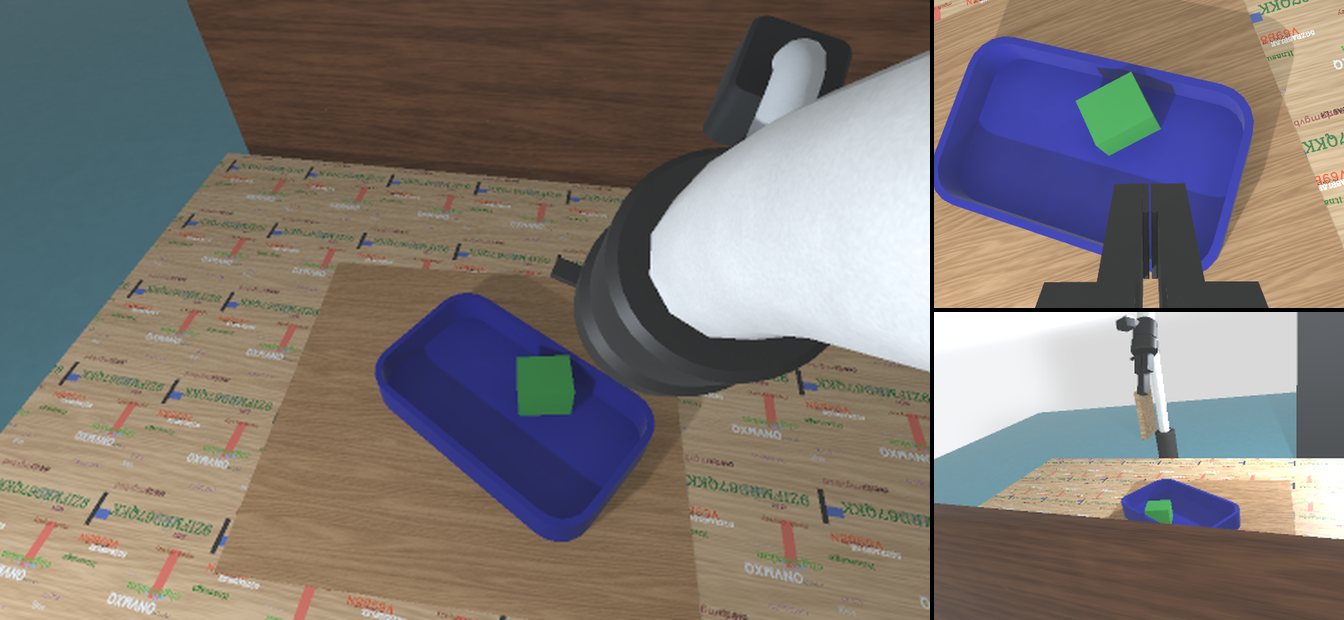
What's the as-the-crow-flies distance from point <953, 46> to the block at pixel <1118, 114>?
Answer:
Approximately 0.242 metres.
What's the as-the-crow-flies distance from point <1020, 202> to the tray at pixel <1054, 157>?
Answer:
Approximately 0.058 metres.
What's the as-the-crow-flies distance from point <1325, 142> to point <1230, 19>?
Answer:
Approximately 0.158 metres.
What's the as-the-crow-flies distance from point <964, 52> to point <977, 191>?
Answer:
Approximately 0.165 metres.
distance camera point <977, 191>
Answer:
Approximately 0.505 metres.
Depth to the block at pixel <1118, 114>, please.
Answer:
Approximately 0.441 metres.
